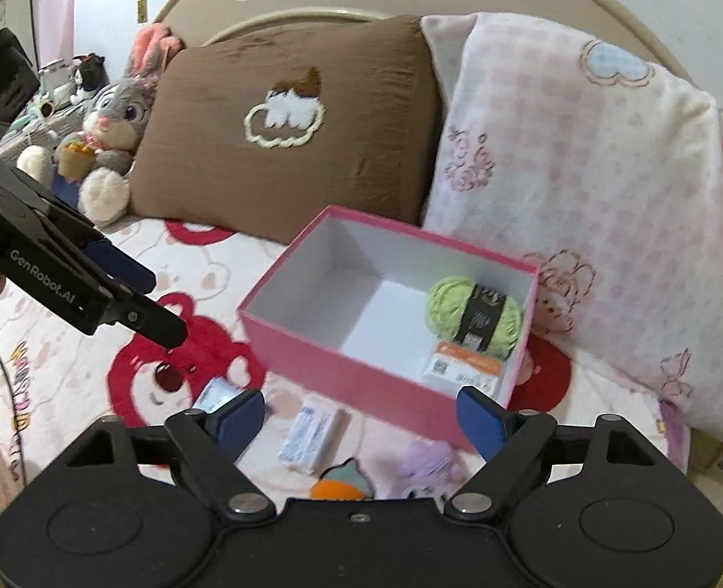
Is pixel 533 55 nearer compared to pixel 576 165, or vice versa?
pixel 533 55

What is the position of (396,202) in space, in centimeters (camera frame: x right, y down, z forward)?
(4.5, -11.9, 48.3)

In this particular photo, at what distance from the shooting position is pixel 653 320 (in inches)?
13.82

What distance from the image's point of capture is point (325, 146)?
46.8 centimetres

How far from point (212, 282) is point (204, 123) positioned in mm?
280

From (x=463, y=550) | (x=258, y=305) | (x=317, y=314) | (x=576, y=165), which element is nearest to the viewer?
(x=463, y=550)

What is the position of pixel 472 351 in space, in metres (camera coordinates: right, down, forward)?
(0.130, 0.067, 0.425)

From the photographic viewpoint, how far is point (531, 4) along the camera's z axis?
32.3 cm

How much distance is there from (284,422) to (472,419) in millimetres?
333

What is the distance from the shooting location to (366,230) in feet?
1.628

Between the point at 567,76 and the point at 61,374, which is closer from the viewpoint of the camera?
the point at 567,76

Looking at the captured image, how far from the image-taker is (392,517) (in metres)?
0.054

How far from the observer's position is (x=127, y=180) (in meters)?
0.668

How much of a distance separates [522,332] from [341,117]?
0.336 metres

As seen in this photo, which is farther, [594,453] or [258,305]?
[258,305]

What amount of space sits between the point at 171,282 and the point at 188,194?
172 millimetres

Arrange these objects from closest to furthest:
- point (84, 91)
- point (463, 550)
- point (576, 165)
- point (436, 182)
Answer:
point (463, 550), point (576, 165), point (436, 182), point (84, 91)

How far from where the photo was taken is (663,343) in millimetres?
350

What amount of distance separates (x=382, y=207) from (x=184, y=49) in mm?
620

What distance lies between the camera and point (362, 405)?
0.393m

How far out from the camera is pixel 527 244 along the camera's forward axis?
1.349 feet

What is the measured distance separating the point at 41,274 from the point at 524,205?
0.427 meters

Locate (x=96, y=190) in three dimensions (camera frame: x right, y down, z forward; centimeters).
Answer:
(-54.2, -21.8, 61.6)
